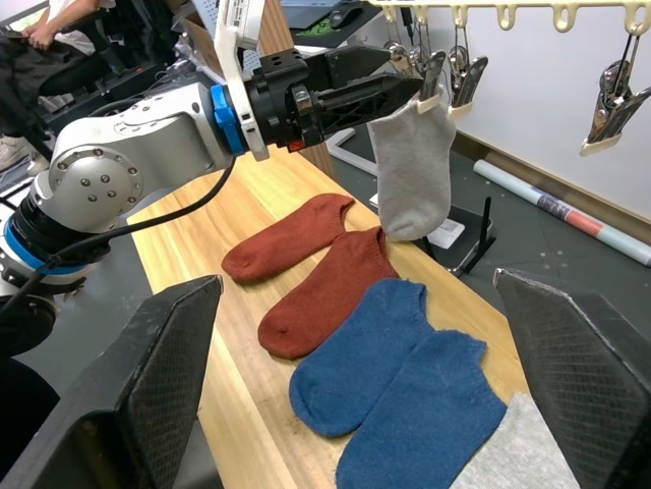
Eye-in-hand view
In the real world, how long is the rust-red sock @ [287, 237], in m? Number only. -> 0.191
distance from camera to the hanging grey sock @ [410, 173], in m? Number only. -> 0.397
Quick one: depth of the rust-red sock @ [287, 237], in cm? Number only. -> 51.9
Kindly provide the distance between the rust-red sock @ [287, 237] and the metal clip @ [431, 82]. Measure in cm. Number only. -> 28.3
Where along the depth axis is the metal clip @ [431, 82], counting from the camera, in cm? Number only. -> 29.4
